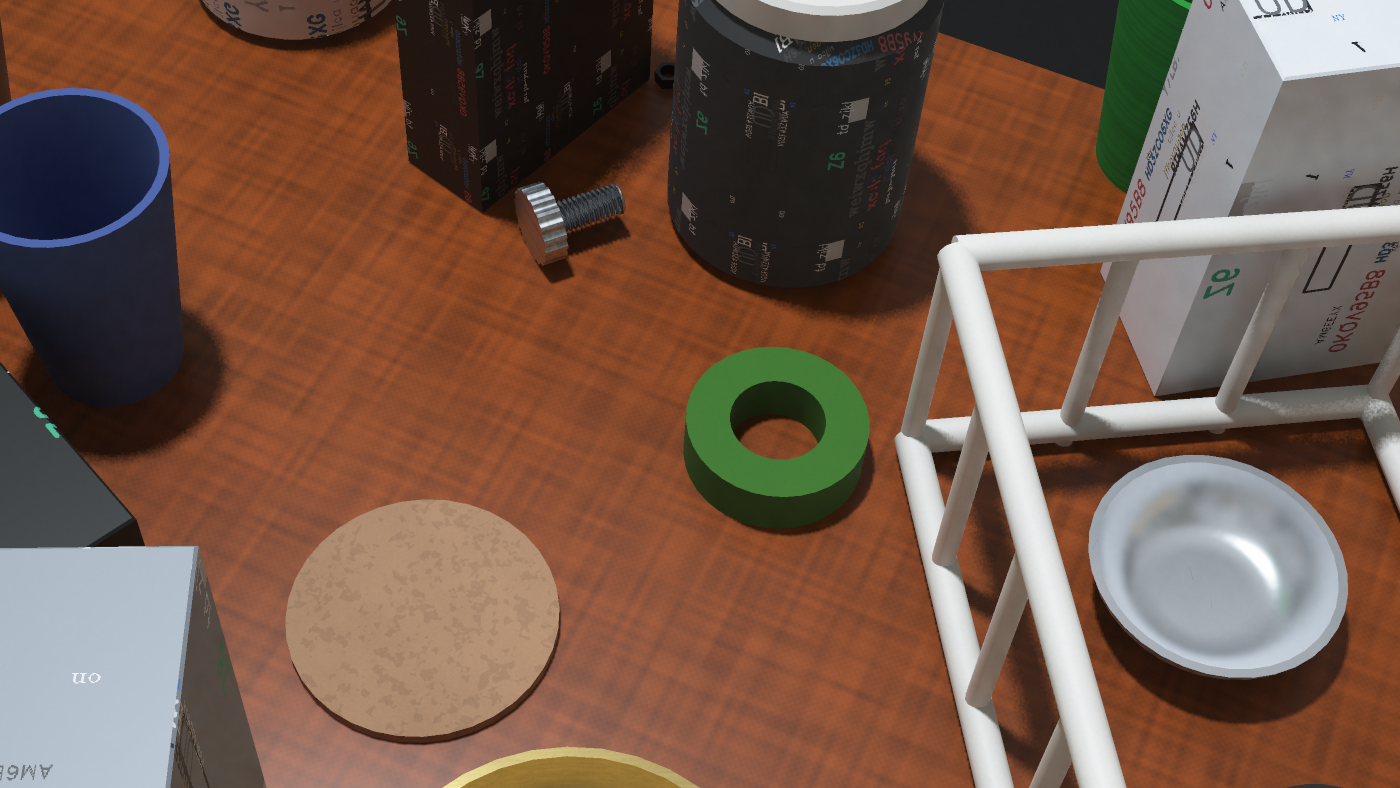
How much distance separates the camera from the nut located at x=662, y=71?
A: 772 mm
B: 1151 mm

A

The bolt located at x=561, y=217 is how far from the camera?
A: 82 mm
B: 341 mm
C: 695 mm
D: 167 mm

C

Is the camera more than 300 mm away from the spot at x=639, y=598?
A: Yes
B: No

A

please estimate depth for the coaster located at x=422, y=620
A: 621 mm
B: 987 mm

A

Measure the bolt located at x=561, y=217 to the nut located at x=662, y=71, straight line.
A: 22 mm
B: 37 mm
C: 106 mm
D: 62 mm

C

